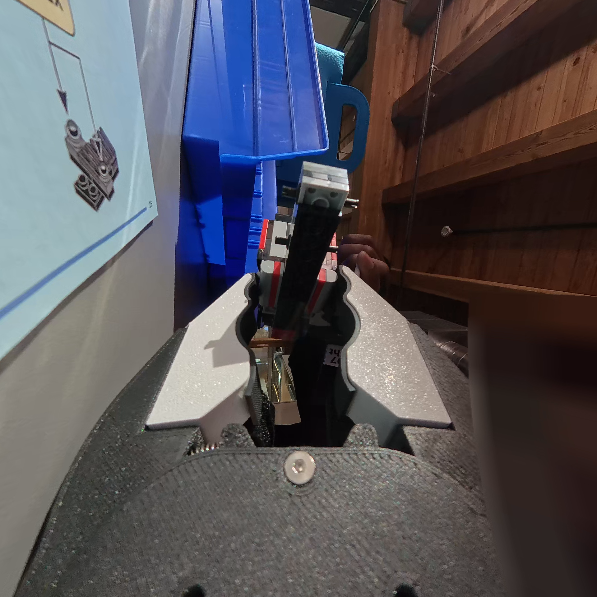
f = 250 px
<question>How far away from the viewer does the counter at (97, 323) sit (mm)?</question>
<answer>~68 mm.</answer>
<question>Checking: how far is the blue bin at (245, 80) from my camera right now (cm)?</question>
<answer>~19.9 cm.</answer>
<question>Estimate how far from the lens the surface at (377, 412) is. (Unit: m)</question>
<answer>~0.065 m.</answer>
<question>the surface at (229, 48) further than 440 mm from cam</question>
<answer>Nope.</answer>
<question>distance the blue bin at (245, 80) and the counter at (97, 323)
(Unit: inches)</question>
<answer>~8.8 in.</answer>
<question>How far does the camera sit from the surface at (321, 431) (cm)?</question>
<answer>~27.1 cm.</answer>
